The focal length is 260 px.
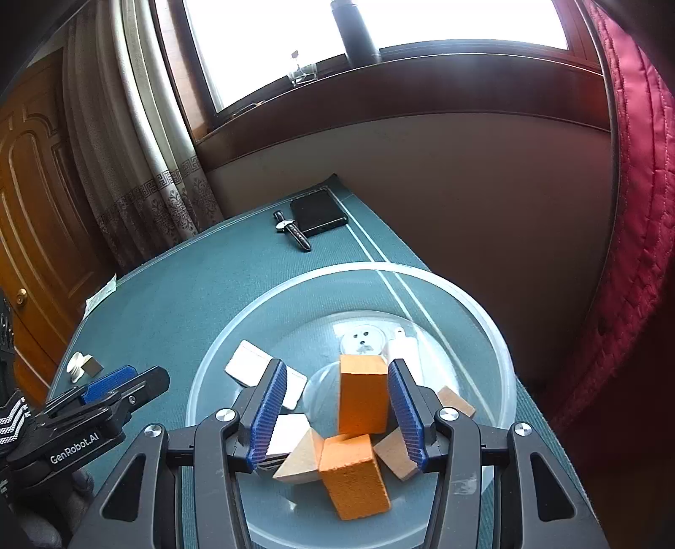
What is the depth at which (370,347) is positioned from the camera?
20.0 cm

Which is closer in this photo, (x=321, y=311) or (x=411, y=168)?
(x=321, y=311)

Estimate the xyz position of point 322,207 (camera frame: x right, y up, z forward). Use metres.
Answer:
(-0.029, 0.150, 0.416)

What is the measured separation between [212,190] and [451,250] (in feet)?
2.408

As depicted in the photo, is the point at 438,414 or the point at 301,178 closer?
the point at 438,414

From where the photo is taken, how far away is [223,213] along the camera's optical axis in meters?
0.777

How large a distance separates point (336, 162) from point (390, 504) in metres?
0.571

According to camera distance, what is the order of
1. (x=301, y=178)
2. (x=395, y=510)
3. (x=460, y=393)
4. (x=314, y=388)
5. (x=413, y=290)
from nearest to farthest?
1. (x=395, y=510)
2. (x=460, y=393)
3. (x=314, y=388)
4. (x=413, y=290)
5. (x=301, y=178)

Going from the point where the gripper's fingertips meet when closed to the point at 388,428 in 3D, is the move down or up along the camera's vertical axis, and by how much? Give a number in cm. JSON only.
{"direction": "down", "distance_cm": 4.5}

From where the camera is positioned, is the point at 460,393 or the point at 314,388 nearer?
the point at 460,393

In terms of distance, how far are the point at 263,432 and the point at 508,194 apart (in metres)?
0.514

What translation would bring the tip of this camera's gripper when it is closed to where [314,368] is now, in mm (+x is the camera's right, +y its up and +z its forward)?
(-21, -20, 71)

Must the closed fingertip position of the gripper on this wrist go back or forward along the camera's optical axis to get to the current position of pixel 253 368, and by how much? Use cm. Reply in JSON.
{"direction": "forward", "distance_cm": 4.8}

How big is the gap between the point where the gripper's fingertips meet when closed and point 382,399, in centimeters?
3.5

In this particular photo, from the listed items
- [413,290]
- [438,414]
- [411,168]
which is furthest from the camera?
[411,168]

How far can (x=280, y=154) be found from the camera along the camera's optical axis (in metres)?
0.548

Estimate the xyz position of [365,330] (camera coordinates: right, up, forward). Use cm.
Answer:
(2.2, -2.7, 21.5)

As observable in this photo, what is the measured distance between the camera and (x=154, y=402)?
209mm

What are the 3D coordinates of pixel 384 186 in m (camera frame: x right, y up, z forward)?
(0.093, 0.231, 0.499)

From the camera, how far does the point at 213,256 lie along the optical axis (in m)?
0.418

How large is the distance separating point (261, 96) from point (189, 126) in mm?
266

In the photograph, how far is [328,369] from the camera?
0.646 feet

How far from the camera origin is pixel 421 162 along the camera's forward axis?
16.95 inches

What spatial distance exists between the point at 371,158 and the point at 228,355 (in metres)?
0.453

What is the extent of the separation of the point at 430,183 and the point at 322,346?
15.72 inches

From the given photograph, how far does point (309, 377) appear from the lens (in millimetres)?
196

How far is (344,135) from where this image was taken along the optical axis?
0.456 meters
